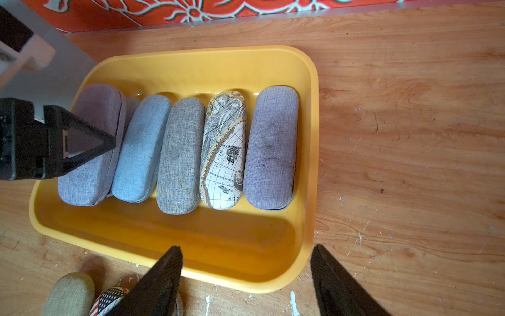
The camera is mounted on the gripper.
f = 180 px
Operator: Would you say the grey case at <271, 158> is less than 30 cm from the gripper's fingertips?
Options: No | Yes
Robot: Yes
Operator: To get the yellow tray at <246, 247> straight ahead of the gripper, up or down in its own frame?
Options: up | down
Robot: down
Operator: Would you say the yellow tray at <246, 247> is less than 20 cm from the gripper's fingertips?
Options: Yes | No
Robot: Yes
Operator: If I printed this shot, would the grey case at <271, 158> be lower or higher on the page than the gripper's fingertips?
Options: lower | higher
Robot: higher
